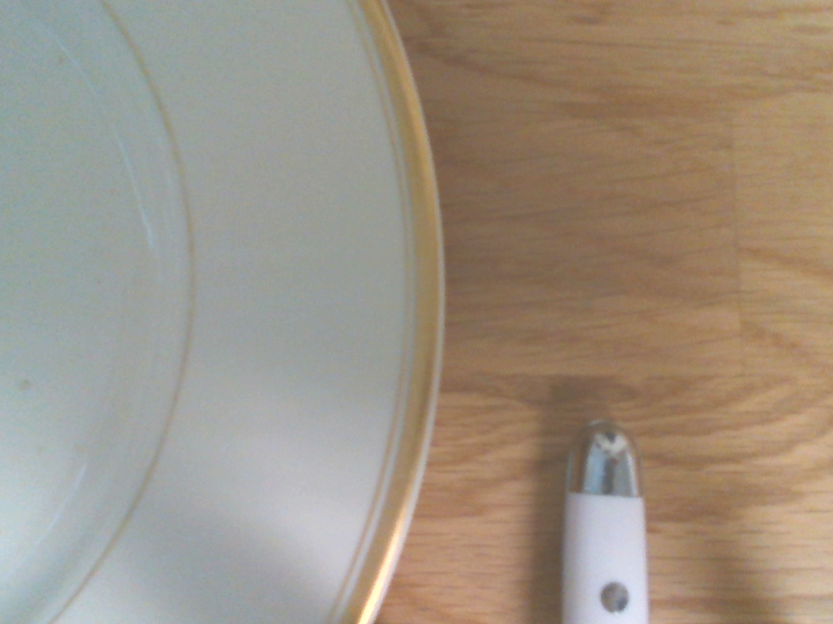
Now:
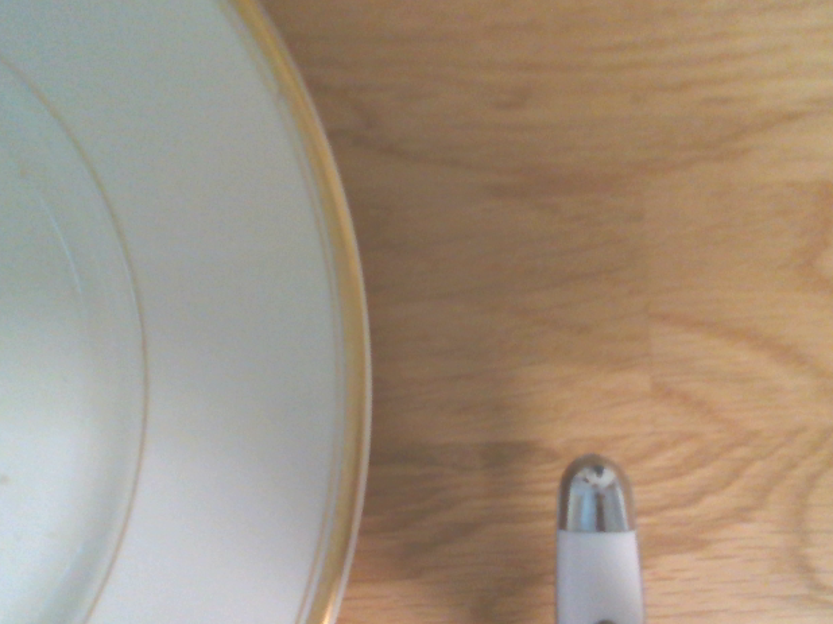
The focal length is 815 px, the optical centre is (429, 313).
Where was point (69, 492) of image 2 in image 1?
[103, 406]
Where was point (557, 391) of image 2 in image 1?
[633, 327]
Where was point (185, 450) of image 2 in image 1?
[234, 365]
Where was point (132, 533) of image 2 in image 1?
[172, 452]
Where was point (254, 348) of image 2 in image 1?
[315, 257]
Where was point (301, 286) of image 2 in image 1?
[371, 190]
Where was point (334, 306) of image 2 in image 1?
[408, 214]
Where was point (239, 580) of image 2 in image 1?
[289, 506]
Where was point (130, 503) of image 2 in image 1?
[170, 420]
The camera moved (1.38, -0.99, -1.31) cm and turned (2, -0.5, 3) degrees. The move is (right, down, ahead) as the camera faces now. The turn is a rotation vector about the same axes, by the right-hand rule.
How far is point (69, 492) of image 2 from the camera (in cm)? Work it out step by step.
Same point in image 1: (103, 406)
Lens distortion: small
Corrected for the turn = (103, 406) rotated by (-2, 0.5, -3) degrees = (116, 451)
Parallax in x = 116 - 69 = 47 px
Pixels from centre = 116 - 429 = -313 px
Depth = (focal length * move right - pixels from centre * move ahead) / parallax = (815 * 1.38 - (-313) * (-1.31)) / 47 = (1124.7 - 410.03) / 47 = 714.67 / 47 = 15.2 cm
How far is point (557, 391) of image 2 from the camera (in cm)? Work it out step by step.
Same point in image 1: (633, 327)
Lens distortion: small
Corrected for the turn = (633, 327) rotated by (-2, 0.5, -3) degrees = (642, 345)
Parallax in x = 642 - 557 = 85 px
Pixels from centre = 642 - 429 = 213 px
Depth = (focal length * move right - pixels from centre * move ahead) / parallax = (815 * 1.38 - 213 * (-1.31)) / 85 = (1124.7 - (-279.03)) / 85 = 1403.73 / 85 = 16.5 cm
